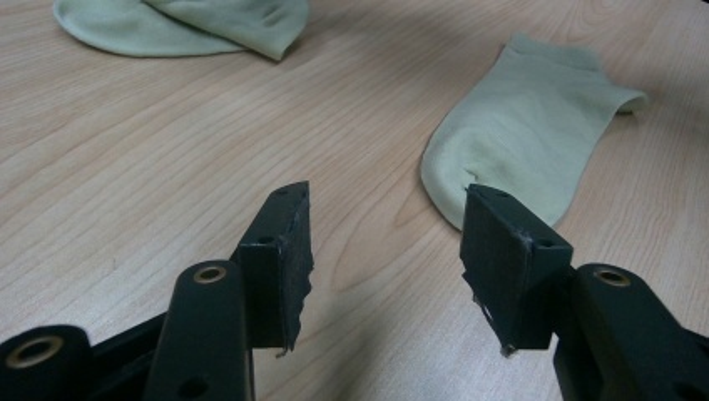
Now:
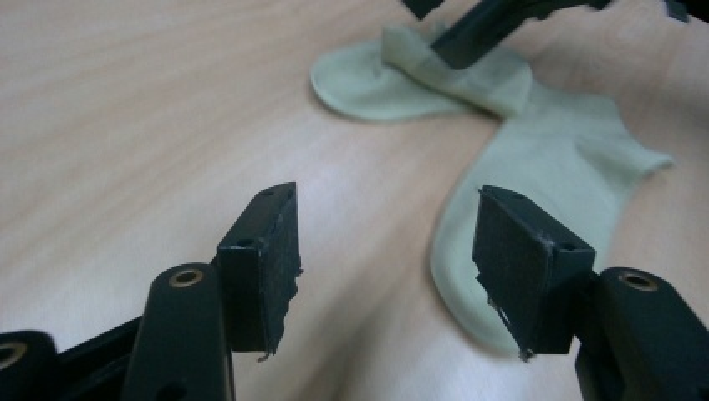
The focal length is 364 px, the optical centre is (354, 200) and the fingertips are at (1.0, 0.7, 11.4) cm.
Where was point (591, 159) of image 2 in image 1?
[569, 97]
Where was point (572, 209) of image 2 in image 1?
[550, 138]
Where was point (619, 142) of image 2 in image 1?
[598, 84]
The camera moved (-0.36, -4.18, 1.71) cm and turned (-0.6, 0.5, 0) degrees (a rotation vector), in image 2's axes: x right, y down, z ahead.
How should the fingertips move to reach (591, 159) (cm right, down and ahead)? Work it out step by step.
In image 1: (569, 97)
Lens distortion: small
With the camera's turn undone = (569, 97) rotated by (0.6, -0.5, 0) degrees = (565, 93)
Shift in y = 93 − 159 = -66 px
Pixels from centre = 93 − 200 = -107 px
Depth = (focal length × move down − pixels from centre × move ahead) ÷ shift = (364 × (-4.18) − (-107) × 1.71) ÷ (-66) = (-1521.52 − (-182.97)) ÷ (-66) = -1338.55 ÷ (-66) = 20.3 cm
Right of the camera = (x − centre x) × depth ÷ focal length = (591 − 354) × 20.3 ÷ 364 = 13.2 cm
Down from the camera = (y − centre y) × depth ÷ focal length = (159 − 200) × 20.3 ÷ 364 = -2.3 cm
From the fingertips = (right, down, depth) − fingertips = (13.2, -2.3, 20.3) − (1.0, 0.7, 11.4) = (12.2, -3.0, 8.9) cm
Between the fingers? no
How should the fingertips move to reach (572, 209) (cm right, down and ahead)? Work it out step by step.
In image 1: (550, 138)
Lens distortion: small
With the camera's turn undone = (550, 138) rotated by (0.6, -0.5, 0) degrees = (546, 134)
Shift in y = 134 − 209 = -75 px
Pixels from centre = 134 − 200 = -66 px
Depth = (focal length × move down − pixels from centre × move ahead) ÷ shift = (364 × (-4.18) − (-66) × 1.71) ÷ (-75) = (-1521.52 − (-112.86)) ÷ (-75) = -1408.66 ÷ (-75) = 18.8 cm
Right of the camera = (x − centre x) × depth ÷ focal length = (572 − 354) × 18.8 ÷ 364 = 11.3 cm
Down from the camera = (y − centre y) × depth ÷ focal length = (209 − 200) × 18.8 ÷ 364 = 0.5 cm
From the fingertips = (right, down, depth) − fingertips = (11.3, 0.5, 18.8) − (1.0, 0.7, 11.4) = (10.3, -0.2, 7.4) cm
Between the fingers? no
